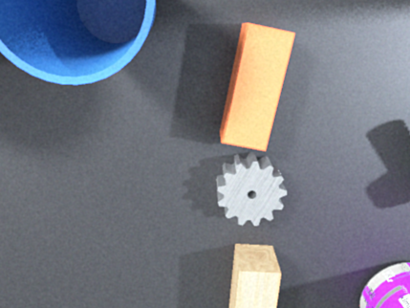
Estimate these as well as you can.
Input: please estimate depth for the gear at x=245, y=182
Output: 10.2 inches.
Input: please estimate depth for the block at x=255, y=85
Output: 9.2 inches.
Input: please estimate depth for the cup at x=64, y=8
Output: 9.1 inches.
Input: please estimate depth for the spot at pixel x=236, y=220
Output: 11.5 inches.
